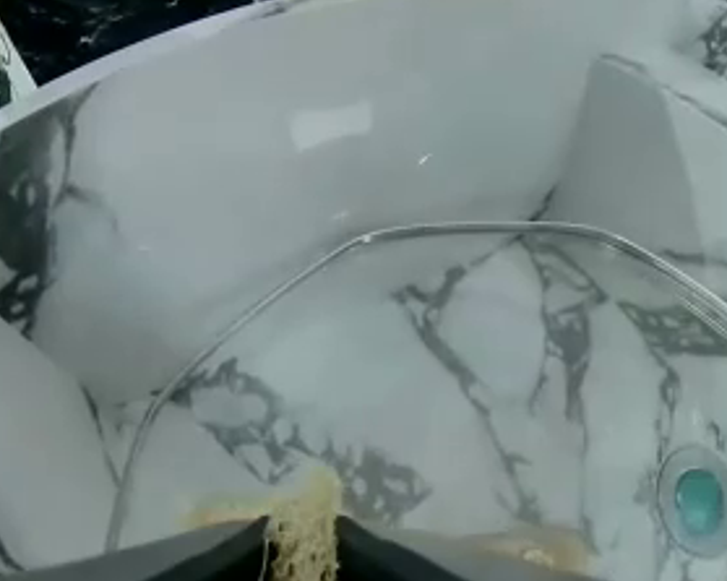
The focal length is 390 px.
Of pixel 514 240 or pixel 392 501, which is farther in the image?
pixel 514 240

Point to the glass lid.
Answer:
[509,355]

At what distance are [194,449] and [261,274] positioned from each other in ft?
0.324

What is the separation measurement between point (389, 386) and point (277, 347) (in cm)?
6.8

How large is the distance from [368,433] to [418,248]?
11.1 centimetres

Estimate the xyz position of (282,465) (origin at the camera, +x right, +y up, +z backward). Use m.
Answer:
(-0.039, -0.087, -0.180)

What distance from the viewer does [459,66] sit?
0.158 metres

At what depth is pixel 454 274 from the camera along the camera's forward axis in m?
0.259

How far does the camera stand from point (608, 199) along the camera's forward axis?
0.727 feet

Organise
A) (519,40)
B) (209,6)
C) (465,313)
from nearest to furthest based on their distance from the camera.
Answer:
(519,40) < (465,313) < (209,6)

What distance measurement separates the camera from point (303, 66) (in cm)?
12.7

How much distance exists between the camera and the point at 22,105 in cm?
9.4

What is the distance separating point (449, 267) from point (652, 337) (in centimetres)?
13.7

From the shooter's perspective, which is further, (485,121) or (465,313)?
(465,313)

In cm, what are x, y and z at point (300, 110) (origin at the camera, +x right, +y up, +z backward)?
(-2.2, 6.7, -13.9)

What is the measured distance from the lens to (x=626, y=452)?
0.182 m

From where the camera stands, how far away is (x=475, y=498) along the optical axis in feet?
0.562

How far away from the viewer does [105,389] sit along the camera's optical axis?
18.2cm

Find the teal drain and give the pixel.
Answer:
(697,496)
